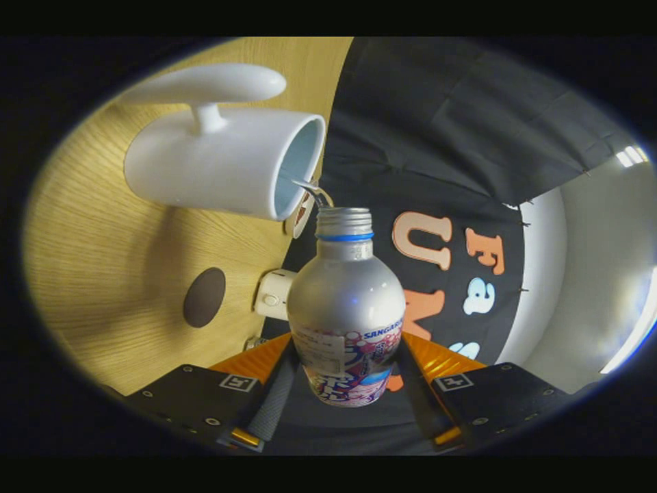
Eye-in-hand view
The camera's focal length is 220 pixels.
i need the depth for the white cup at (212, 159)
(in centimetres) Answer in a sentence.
The range from the camera to the white cup at (212, 159) is 7.6 cm.
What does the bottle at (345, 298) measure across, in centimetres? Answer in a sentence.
The real-world width of the bottle at (345, 298) is close to 5.8 cm.
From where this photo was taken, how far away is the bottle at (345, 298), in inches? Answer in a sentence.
The bottle at (345, 298) sits 3.8 in from the camera.
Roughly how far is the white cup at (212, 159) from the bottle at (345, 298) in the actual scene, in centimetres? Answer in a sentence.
Between the white cup at (212, 159) and the bottle at (345, 298), the distance is 9.1 cm.
